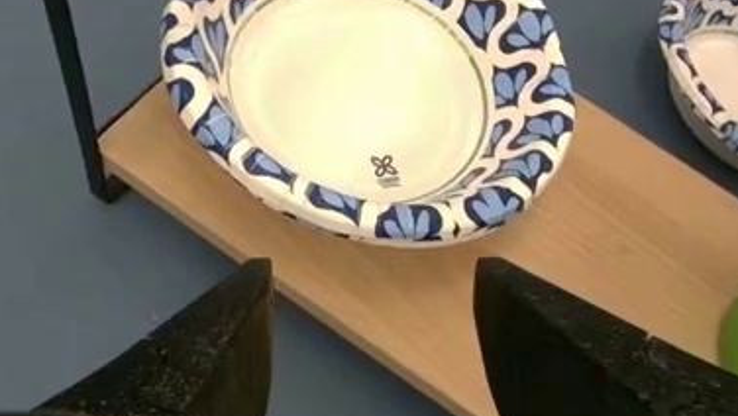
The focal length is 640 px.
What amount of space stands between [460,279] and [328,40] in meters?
0.140

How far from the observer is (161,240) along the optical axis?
0.988ft

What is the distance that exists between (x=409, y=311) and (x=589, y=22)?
12.03 inches

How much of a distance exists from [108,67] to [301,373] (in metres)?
0.195

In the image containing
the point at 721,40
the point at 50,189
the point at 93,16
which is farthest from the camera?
the point at 721,40

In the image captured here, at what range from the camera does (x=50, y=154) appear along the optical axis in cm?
30.4

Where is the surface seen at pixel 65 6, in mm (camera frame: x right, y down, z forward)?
(-103, -68, 204)

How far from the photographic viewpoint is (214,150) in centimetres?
24.2

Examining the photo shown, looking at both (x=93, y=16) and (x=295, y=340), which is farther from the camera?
(x=93, y=16)

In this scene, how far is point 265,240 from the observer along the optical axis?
282mm

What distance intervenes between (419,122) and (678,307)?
158mm

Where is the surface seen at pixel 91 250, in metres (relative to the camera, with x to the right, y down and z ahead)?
(-0.130, 0.020, 0.289)

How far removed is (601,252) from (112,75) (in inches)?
10.81

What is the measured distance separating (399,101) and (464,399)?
0.151 meters

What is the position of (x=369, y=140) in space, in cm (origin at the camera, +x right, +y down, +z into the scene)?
(0.0, -3.4, 31.8)

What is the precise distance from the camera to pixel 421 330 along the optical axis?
0.284 m

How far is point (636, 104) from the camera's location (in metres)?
0.450

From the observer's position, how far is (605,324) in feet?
0.271

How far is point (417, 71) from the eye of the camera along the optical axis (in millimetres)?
336

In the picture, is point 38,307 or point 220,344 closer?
point 220,344

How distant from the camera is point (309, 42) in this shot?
1.072 ft

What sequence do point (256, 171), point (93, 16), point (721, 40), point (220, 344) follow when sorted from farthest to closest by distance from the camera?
point (721, 40)
point (93, 16)
point (256, 171)
point (220, 344)

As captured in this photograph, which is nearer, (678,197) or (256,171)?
(256,171)
